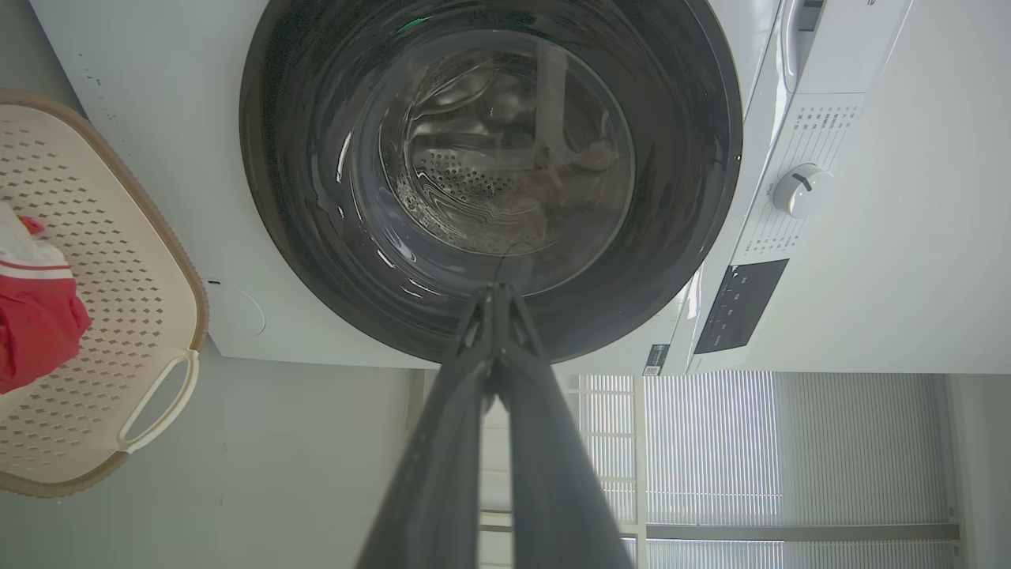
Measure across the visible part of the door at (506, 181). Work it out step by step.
Actual size ≈ 49.6 cm
Edges: (248, 181), (734, 181)
Size in pixels = 734 - 248 = 486 px
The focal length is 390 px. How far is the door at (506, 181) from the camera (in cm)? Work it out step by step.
Depth = focal length × actual size / size in pixels = 390 × 49.6 / 486 = 39.8 cm
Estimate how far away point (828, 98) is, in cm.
37.5
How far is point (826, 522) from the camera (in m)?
1.671
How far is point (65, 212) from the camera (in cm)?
36.7
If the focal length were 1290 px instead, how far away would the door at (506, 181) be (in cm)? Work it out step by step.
Depth = focal length × actual size / size in pixels = 1290 × 49.6 / 486 = 131.7 cm
